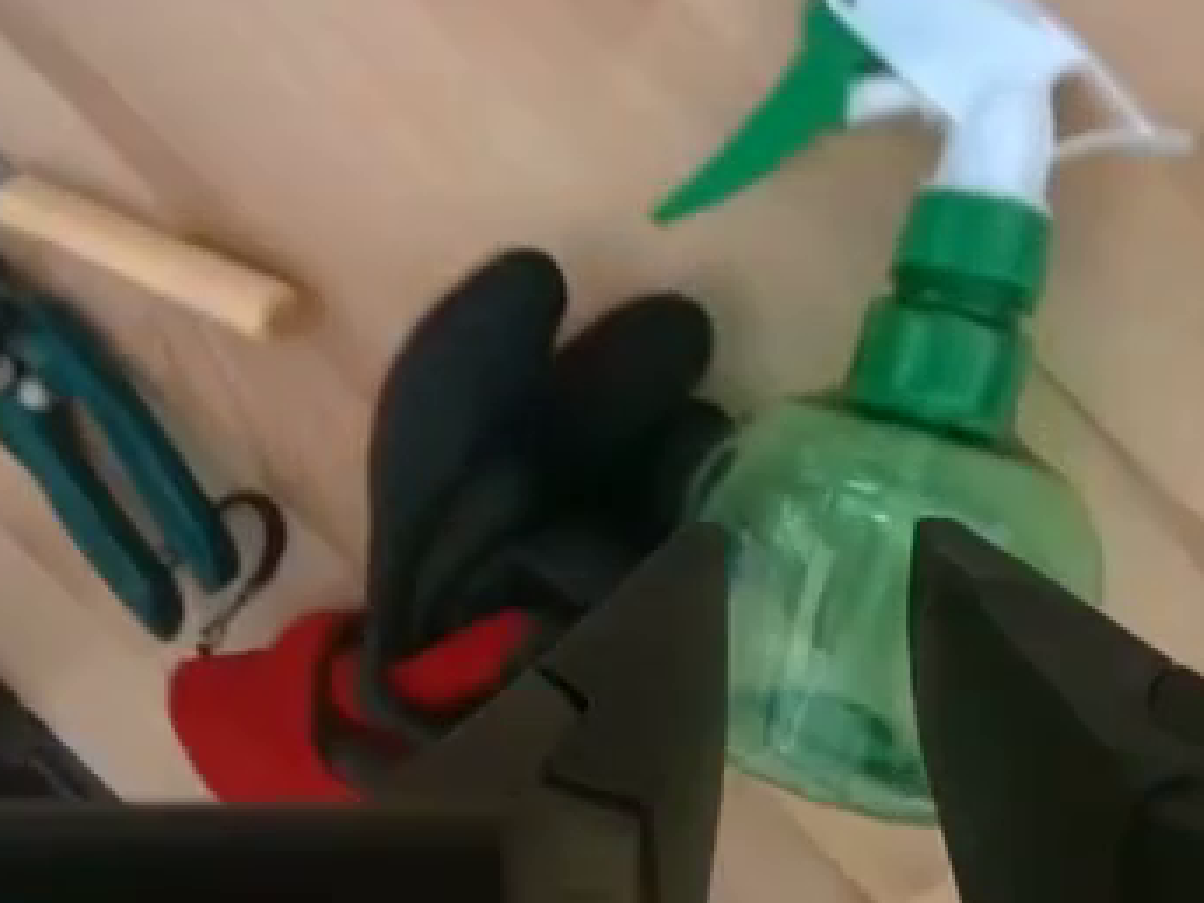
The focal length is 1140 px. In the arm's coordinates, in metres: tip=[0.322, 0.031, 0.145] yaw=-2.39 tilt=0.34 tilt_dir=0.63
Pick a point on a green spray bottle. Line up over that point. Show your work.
Green spray bottle: at (869, 456)
Where the gripper would land: (979, 287)
Gap right in the image ≈ -0.015 m
Gap up in the image ≈ -0.027 m
Image right, in the arm's axes = (cos(yaw), sin(yaw)) = (cos(-2.39), sin(-2.39)) = (-0.731, -0.683)
Image up, in the arm's axes = (-sin(yaw), cos(yaw)) = (0.683, -0.731)
Move = gap right × image right + gap up × image up = -0.015 × (-0.731, -0.683) + (-0.027) × (0.683, -0.731) = (-0.007, 0.030) m
New position = tip + move = (0.322, 0.031) + (-0.007, 0.030) = (0.315, 0.061) m
Distance to move = √((-0.007)² + 0.030²) = 0.031 m
Lined up to begin with (within 0.02 m)? 0.031 ≥ 0.02, so no
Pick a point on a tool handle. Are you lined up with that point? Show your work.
Tool handle: at (61, 215)
Where the gripper would land: (979, 287)
Gap right in the image ≈ -0.245 m
Gap up in the image ≈ -0.003 m
Image right, in the arm's axes = (cos(yaw), sin(yaw)) = (cos(-2.39), sin(-2.39)) = (-0.731, -0.683)
Image up, in the arm's axes = (-sin(yaw), cos(yaw)) = (0.683, -0.731)
Move = gap right × image right + gap up × image up = -0.245 × (-0.731, -0.683) + (-0.003) × (0.683, -0.731) = (0.177, 0.170) m
New position = tip + move = (0.322, 0.031) + (0.177, 0.170) = (0.499, 0.201) m
Distance to move = √(0.177² + 0.170²) = 0.245 m
Lined up (within 0.02 m)? 0.245 ≥ 0.02, so no
